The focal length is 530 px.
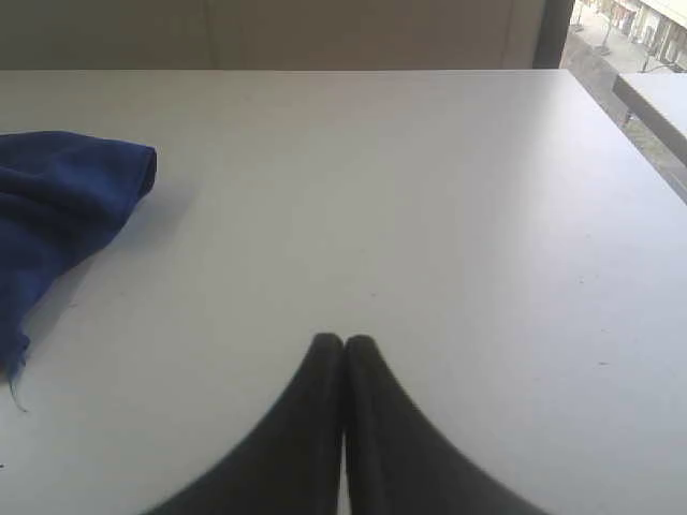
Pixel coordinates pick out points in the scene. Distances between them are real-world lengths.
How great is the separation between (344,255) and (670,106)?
1.553 feet

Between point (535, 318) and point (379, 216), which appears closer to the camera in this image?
point (535, 318)

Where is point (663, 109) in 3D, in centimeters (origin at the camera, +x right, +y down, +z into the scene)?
(37.0, -14.5, 61.6)

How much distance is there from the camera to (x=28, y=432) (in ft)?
0.925

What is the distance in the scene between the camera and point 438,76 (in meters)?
0.678

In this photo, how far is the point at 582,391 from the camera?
293mm

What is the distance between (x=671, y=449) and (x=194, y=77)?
0.648 meters

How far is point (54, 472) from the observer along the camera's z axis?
0.865 feet

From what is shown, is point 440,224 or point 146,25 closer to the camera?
point 440,224

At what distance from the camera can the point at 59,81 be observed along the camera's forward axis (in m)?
0.708

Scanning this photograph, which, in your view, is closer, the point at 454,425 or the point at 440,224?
the point at 454,425

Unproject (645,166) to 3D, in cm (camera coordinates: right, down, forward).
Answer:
(27.4, -6.2, 48.4)

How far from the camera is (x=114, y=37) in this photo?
908 mm

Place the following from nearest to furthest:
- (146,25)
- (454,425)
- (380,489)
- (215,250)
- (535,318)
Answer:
(380,489) < (454,425) < (535,318) < (215,250) < (146,25)

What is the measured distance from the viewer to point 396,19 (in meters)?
0.973

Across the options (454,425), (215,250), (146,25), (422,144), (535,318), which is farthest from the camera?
(146,25)

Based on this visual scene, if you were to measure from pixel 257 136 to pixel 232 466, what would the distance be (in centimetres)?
51.0

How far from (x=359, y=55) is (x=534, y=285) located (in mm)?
744

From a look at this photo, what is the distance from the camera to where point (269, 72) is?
0.710 m

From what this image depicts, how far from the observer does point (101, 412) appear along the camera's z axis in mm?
290

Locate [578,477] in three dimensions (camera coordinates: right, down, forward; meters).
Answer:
(0.112, 0.115, 0.254)

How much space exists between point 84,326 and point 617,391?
32.1 cm

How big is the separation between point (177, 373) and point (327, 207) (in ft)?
0.622
